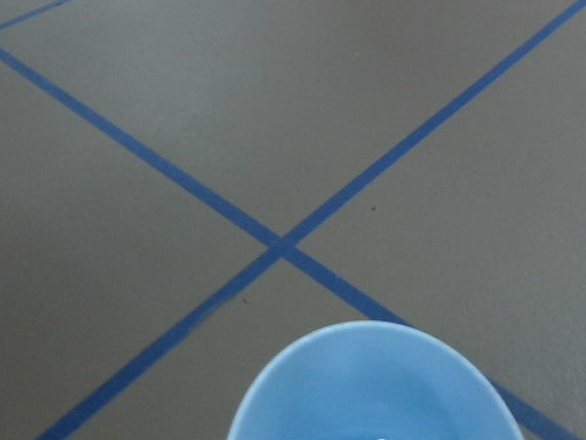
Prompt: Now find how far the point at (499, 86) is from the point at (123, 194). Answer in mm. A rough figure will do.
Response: 276

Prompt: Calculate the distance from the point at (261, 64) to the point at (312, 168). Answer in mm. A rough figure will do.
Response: 136

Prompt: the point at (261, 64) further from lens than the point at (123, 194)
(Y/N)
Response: Y

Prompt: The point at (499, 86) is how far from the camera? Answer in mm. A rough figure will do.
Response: 391

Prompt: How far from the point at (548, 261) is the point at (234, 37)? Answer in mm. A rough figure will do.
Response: 321

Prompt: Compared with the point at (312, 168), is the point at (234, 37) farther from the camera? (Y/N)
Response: Y

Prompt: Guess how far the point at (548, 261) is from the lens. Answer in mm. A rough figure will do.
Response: 277

